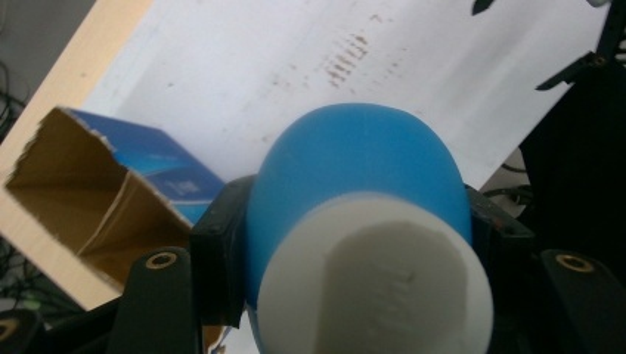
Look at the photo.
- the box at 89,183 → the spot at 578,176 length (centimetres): 67.6
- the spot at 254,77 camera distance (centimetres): 43.2
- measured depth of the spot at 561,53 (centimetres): 38.9
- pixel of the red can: Red can not visible
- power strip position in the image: Not in this picture
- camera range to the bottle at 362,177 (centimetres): 7.0
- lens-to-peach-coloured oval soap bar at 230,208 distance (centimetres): Can't see any peach-coloured oval soap bar
